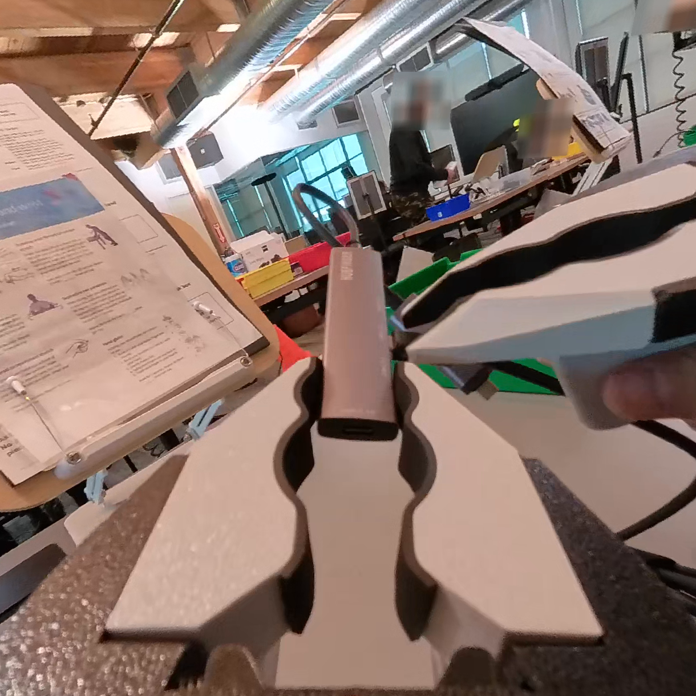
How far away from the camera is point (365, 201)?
396.1cm

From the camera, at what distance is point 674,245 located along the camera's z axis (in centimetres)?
12.2

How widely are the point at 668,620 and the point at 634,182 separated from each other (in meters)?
0.144

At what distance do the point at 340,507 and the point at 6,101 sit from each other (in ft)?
2.018

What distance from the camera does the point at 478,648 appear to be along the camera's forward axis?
55 millimetres

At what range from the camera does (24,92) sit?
2.029 feet

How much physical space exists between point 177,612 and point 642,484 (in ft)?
0.935

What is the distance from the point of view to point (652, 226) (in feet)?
0.474

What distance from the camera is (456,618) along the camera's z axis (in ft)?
0.200

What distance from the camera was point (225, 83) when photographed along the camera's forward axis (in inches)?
206.17

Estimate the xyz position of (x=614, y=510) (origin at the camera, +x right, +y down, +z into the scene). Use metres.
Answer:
(0.152, 0.095, 0.247)

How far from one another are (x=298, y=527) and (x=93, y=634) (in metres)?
0.032

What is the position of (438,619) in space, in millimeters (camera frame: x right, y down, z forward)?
(14, 42, 64)

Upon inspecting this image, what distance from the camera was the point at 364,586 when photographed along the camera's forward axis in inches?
10.21

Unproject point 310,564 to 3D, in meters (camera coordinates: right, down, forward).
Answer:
(-0.007, 0.040, 0.078)

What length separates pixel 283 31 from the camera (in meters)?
4.625
